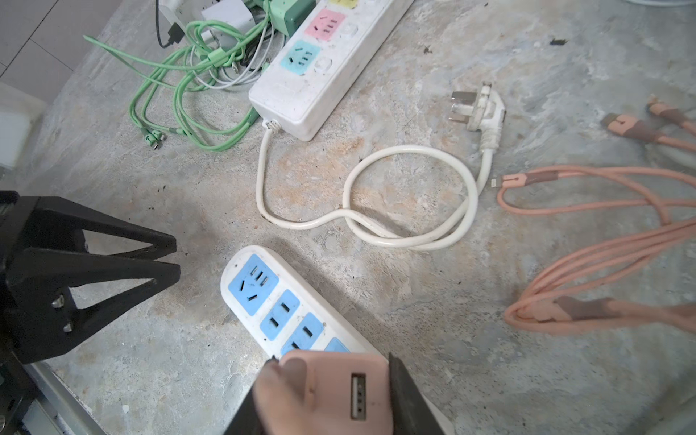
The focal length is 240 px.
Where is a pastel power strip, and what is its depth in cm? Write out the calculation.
Position in the image: (301, 88)
Opposite edges: (298, 29), (359, 74)
Size in the image = √((359 − 298)² + (74 − 29)²) = 76 px
Physical size ≈ 8.1 cm
Distance = focal length × physical size / size in the image = 240 × 8.1 / 76 = 25.6 cm
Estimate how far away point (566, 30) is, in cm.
21.2
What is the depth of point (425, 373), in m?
0.17
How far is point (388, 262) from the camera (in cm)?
19.7
